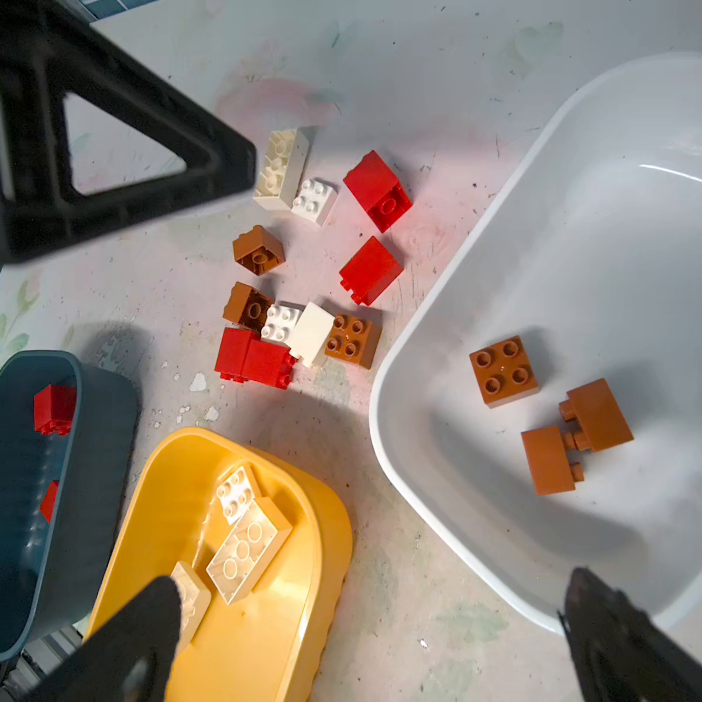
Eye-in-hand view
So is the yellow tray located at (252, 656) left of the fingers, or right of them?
Left.
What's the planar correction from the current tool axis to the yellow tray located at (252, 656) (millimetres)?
82 mm left, 227 mm down.
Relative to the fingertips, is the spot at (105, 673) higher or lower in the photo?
Lower.
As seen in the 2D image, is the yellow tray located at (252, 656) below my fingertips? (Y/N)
Y.
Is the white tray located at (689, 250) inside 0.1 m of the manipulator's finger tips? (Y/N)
N.
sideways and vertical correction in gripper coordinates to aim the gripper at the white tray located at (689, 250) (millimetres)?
189 mm right, 41 mm up.
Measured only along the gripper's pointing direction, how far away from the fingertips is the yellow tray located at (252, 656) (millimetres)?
111 mm.
